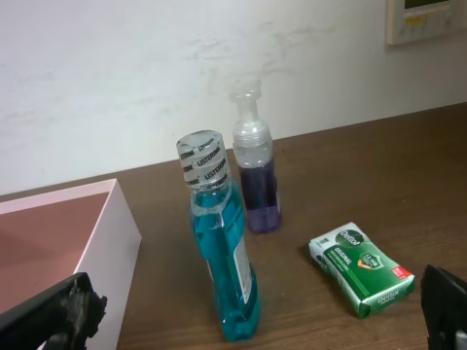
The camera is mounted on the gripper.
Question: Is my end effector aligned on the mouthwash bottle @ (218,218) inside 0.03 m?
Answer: No.

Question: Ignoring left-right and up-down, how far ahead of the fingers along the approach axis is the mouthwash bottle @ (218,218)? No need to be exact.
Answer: Around 11 cm.

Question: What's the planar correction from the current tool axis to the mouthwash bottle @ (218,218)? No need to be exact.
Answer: Left 2 cm, down 4 cm.

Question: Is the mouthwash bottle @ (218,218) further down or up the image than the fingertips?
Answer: Up.

